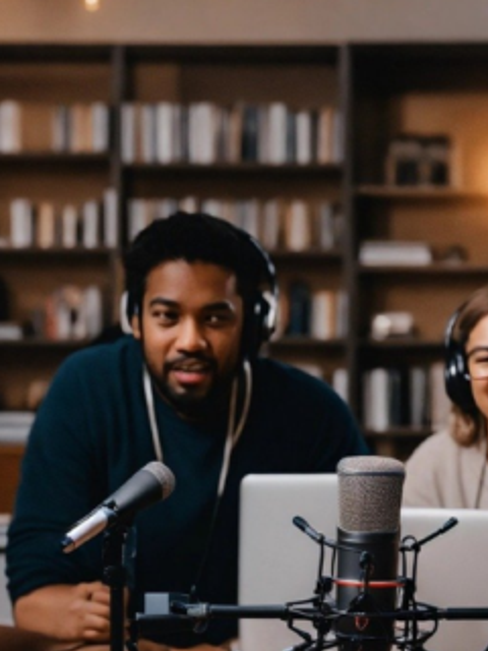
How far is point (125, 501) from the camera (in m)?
1.281
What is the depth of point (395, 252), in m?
4.668
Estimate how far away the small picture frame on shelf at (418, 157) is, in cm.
474.6
